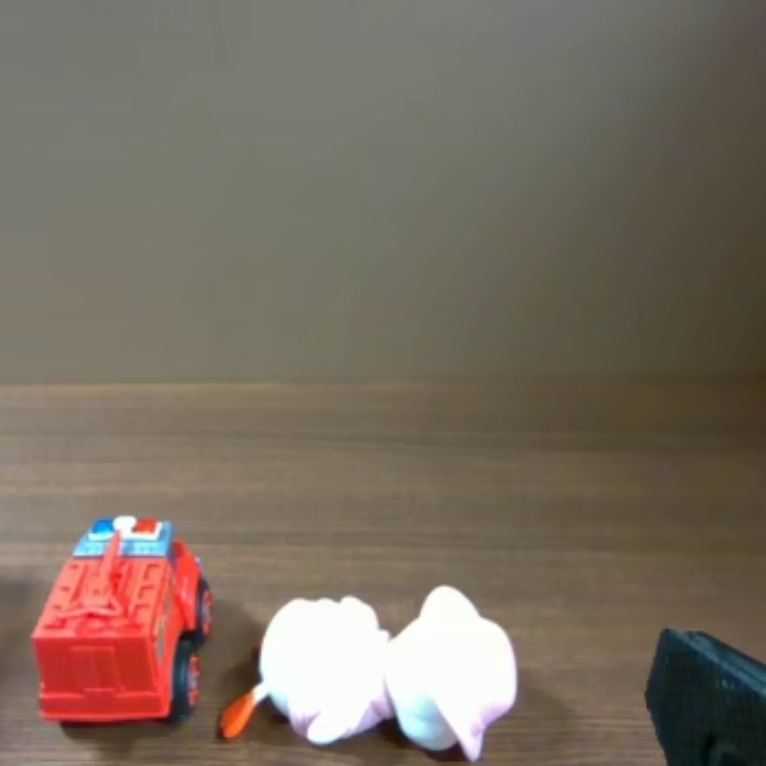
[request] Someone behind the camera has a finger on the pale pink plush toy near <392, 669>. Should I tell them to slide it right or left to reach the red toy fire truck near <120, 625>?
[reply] left
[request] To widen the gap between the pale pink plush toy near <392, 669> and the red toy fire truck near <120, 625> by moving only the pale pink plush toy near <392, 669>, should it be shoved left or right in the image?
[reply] right
